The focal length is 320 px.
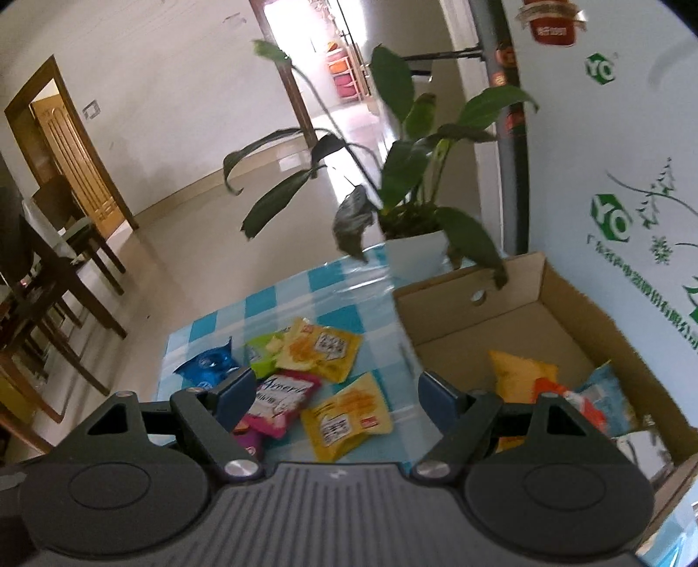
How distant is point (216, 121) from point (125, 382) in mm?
2061

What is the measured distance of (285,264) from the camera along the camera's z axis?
1.164m

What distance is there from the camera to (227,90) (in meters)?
1.986

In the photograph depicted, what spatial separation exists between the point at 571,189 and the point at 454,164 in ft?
0.752

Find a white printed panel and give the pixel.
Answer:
(611, 196)

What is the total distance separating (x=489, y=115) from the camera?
262 mm

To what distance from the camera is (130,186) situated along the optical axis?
2309 mm

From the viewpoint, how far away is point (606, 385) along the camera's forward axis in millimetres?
215

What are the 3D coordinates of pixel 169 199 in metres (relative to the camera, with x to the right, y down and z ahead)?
(-1.443, -0.855, 2.413)

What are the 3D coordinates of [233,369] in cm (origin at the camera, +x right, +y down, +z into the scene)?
(-12.6, 8.5, 37.3)

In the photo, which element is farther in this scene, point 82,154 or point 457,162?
point 82,154

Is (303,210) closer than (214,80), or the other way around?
(303,210)

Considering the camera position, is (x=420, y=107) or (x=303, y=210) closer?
(x=420, y=107)

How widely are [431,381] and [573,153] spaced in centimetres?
37.4

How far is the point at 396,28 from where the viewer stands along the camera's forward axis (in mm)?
438

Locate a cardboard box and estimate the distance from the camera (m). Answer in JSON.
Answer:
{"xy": [449, 314], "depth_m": 0.324}

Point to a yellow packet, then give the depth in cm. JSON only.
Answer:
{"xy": [518, 371], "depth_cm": 23.5}

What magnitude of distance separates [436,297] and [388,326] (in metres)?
0.093

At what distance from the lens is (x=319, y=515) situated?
4.4 cm

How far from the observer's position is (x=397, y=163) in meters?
0.222
